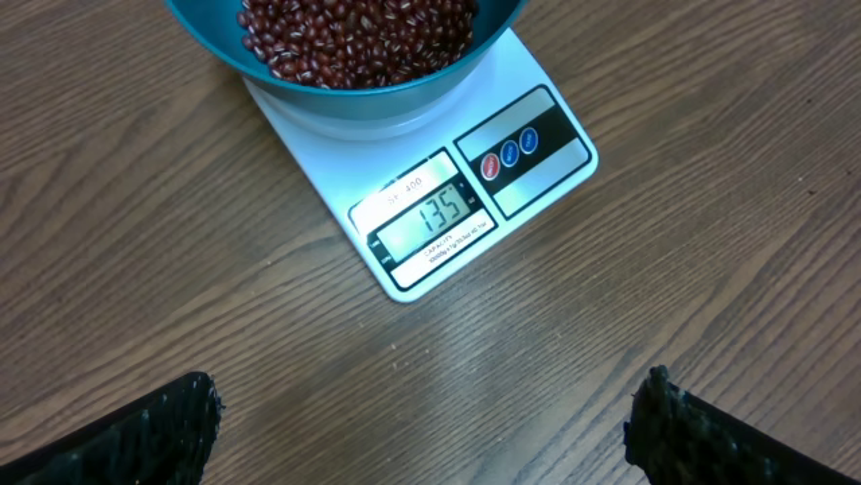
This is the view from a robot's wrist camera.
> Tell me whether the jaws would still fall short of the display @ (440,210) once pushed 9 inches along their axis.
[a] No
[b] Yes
a
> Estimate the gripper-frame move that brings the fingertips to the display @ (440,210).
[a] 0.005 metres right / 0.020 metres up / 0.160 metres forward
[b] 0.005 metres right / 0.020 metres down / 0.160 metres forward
b
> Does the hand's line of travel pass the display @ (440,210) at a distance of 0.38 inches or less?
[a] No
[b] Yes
a
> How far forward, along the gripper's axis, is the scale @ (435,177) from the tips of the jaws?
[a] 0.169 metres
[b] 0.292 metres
a
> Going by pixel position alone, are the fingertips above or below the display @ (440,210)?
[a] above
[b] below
b
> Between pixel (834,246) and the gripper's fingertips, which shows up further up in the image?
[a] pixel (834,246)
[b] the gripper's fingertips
a
